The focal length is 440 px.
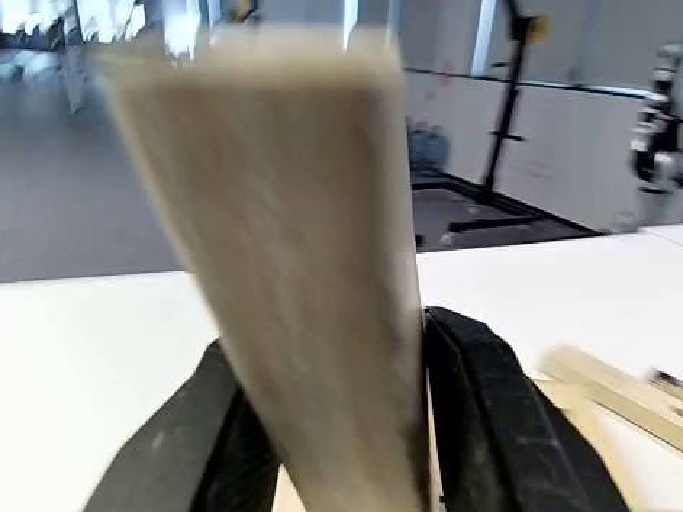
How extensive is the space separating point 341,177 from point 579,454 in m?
0.045

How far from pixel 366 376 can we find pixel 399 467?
0.073 feet

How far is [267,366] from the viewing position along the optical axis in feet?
0.199

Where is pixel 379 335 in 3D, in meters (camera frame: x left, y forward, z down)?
(-0.005, 0.058, 0.011)

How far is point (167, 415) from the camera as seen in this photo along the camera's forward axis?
6.1cm

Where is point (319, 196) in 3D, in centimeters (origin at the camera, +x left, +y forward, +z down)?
(0.2, 5.1, -0.7)

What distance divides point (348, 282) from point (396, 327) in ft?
0.033

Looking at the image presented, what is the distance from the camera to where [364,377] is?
0.061 meters

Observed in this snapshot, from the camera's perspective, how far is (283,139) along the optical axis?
1.88 inches

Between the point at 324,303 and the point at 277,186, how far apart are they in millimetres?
16

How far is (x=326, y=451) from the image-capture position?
68 millimetres

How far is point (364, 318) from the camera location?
57 millimetres

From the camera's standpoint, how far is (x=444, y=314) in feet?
0.263

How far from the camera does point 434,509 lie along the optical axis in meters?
0.084

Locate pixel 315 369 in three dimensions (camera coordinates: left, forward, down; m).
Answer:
(0.004, 0.060, 0.016)

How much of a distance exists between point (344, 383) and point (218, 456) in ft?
0.061

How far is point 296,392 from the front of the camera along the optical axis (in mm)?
62
